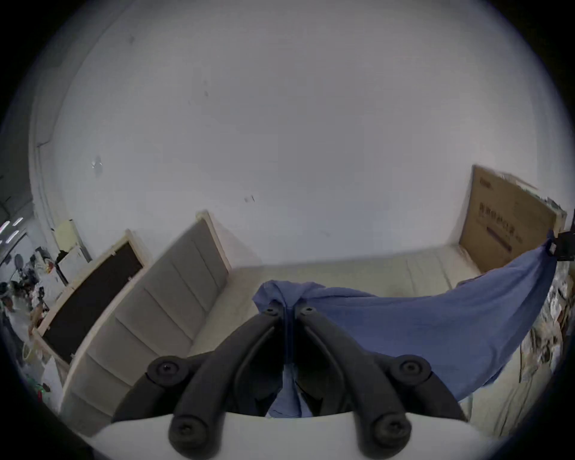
The range offset of the point at [427, 259] beyond the point at [425, 156] is 143 millimetres.
The distance of the point at [331, 223] from the point at [360, 188] is about 216 millimetres.
Of the point at [217, 264] and the point at [360, 188], the camera is closer to the point at [360, 188].
